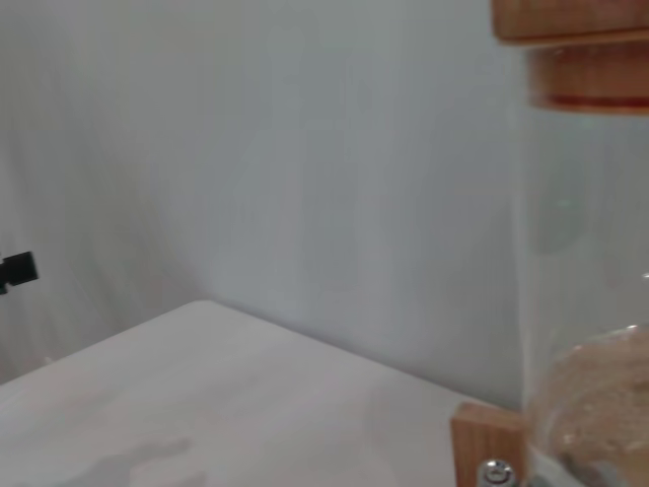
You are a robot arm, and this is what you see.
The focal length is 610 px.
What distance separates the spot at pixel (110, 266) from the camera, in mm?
About 963 millimetres
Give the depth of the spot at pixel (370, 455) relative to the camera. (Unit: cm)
About 49.3 centimetres
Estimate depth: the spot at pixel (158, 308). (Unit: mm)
About 907 millimetres
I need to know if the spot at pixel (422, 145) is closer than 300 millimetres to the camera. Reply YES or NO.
NO
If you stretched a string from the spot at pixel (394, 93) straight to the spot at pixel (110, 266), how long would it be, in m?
About 0.632 metres
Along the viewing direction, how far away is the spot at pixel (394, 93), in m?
About 0.496 metres
